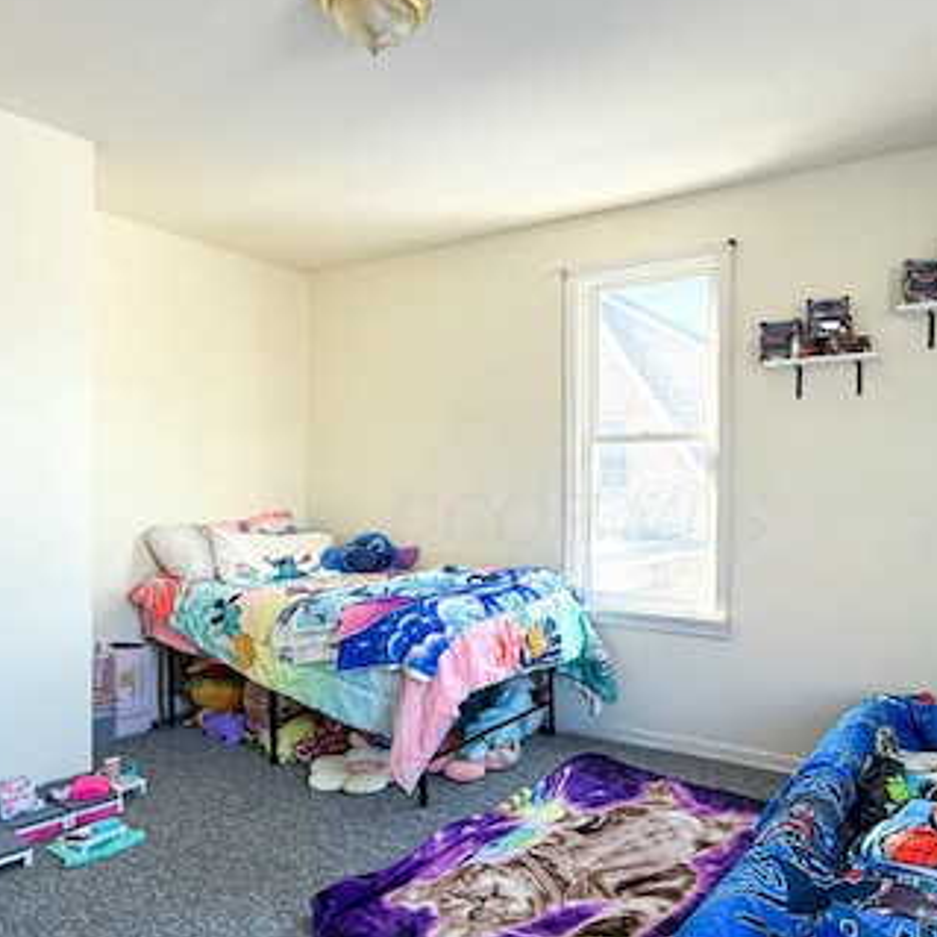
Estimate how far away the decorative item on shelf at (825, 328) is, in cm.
326.8
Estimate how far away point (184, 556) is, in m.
4.008
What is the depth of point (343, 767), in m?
3.322
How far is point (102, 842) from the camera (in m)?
2.688
